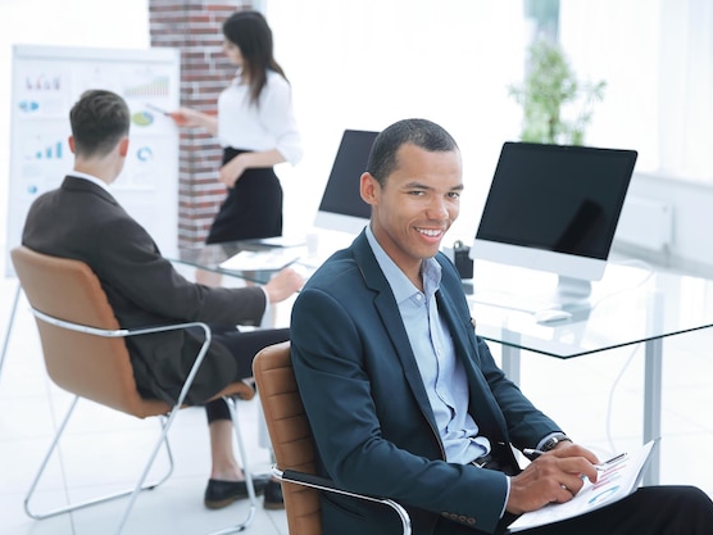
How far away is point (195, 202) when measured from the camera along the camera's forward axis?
22.4ft

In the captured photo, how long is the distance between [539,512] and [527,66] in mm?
7917

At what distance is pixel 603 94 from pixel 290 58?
2340mm

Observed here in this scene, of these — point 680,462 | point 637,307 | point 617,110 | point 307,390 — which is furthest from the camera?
point 617,110

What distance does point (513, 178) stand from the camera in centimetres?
373

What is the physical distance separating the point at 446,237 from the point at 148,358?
1563 millimetres

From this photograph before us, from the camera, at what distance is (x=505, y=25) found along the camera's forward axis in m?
9.54

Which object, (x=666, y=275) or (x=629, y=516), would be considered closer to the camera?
(x=629, y=516)

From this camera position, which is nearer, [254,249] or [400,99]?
[254,249]

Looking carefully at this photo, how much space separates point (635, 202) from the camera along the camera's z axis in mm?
8244

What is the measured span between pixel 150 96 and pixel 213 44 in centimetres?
122

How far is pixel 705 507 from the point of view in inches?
86.1

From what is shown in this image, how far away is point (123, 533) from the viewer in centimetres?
362

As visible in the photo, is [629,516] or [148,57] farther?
[148,57]

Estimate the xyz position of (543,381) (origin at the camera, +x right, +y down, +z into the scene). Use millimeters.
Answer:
(864, 528, 5299)

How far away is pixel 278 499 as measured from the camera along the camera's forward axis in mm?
3821

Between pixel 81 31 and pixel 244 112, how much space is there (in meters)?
5.56

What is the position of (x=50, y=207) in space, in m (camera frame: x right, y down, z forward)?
(-0.93, -0.18, 3.47)

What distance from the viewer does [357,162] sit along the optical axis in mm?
4422

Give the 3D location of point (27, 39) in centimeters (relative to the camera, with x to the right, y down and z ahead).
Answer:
(-296, -205, 1023)

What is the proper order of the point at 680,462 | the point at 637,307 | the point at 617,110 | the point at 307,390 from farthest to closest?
the point at 617,110, the point at 680,462, the point at 637,307, the point at 307,390

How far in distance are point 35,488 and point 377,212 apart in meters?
2.18

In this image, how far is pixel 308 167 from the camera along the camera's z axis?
28.5 feet
